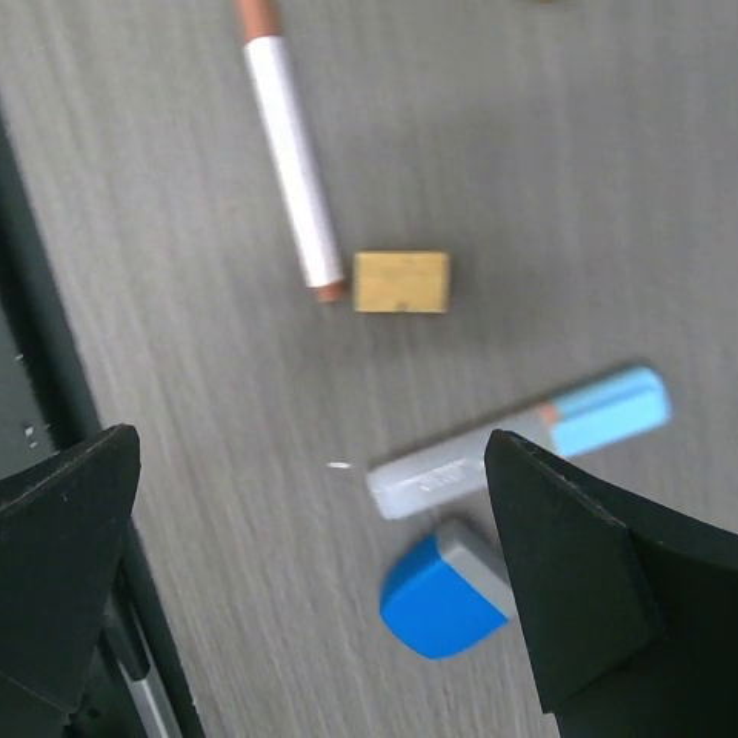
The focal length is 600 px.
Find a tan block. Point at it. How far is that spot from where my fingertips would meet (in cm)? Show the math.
Where the fingertips would meet: at (309, 441), depth ≈ 14.9 cm
Tan block: at (403, 280), depth ≈ 21.8 cm
Ahead = object depth − fingertip depth = 21.8 − 14.9 = 6.9 cm
Right of the fingertips ≈ 3.3 cm
Down from the fingertips ≈ -5.0 cm
Distance = √(ahead² + right² + down²) = √(6.9² + 3.3² + (-5.0)²) = 9.1 cm
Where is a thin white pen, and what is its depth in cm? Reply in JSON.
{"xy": [292, 146], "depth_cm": 21.4}
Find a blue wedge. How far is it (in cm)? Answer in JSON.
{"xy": [445, 589], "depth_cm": 24.2}
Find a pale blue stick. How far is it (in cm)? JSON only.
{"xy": [612, 412], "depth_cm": 22.2}
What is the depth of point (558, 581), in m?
0.103
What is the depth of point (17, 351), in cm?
25.0
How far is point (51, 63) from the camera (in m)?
0.217
